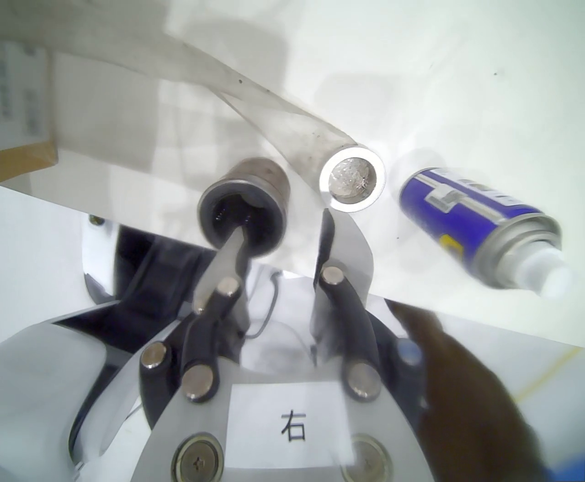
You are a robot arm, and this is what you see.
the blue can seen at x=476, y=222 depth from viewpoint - 10.5 cm
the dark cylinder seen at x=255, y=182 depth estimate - 12.1 cm
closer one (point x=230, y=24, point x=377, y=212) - point x=230, y=24
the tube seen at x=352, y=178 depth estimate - 17.5 cm
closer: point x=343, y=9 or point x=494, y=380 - point x=343, y=9
